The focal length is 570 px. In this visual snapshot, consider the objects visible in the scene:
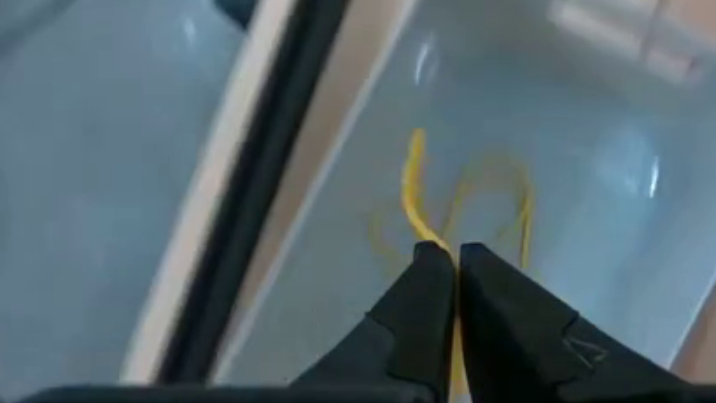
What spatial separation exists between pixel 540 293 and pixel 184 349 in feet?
0.77

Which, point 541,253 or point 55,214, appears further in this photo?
point 55,214

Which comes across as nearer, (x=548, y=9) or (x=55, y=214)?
(x=548, y=9)

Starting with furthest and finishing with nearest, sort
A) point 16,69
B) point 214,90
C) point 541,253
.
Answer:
point 16,69 → point 214,90 → point 541,253

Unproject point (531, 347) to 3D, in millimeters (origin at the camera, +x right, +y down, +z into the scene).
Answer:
(20, 17, 66)

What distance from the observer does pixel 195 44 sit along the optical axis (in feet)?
3.73

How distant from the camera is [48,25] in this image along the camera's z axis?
1.19m

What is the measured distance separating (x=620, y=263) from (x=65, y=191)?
119.6 centimetres

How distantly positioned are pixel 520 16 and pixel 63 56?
1204mm

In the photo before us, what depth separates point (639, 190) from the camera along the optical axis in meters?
0.24

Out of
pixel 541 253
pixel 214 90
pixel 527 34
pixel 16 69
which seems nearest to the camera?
pixel 527 34

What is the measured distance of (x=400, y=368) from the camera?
0.06 metres

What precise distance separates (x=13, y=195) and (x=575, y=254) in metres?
1.27

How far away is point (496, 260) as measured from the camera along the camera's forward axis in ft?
0.32

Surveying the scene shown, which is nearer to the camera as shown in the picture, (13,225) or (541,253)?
(541,253)

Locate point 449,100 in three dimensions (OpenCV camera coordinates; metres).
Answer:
(0.043, -0.047, 0.259)

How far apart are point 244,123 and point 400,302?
20.0 centimetres

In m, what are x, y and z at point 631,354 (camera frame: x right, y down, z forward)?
(0.031, 0.018, 0.063)

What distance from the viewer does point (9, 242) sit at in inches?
48.58

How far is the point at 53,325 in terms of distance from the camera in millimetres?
1228

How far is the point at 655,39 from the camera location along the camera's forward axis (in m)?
0.18

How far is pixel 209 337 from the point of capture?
10.88 inches

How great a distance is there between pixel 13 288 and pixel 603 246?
1.30m
